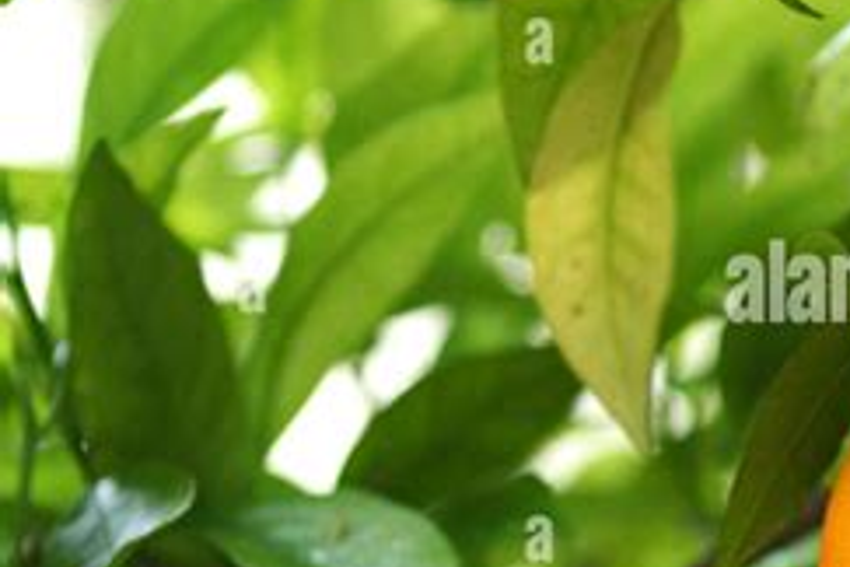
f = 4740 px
> Measure how far point (145,127) and the green leaf at (610,215) are from each other. Give it in cm. A rough figure will do.
Roughly 12 centimetres.
> Tell me how far into the scene the green leaf at (610,215) sits, measured from the camera. Give it in cm. A rough figure will do.
Roughly 92 centimetres.
> depth from camera for point (557,197)
Give it in cm. A rough figure will do.
Roughly 91 centimetres.
> how about point (145,113), is it farther than 50 centimetres from the camera
Yes or no?
Yes.
> What depth would a depth sensor at the camera report for point (645,26) in cm? A rough figure will do.
Roughly 90 centimetres.
> For this image, determine the depth of point (145,127). Give it in cm. A rough figure will do.
Roughly 98 centimetres.
> Estimate the real-world distance between point (145,113) and point (557,197). Give it in cm. A rough figure will do.
Roughly 11 centimetres.
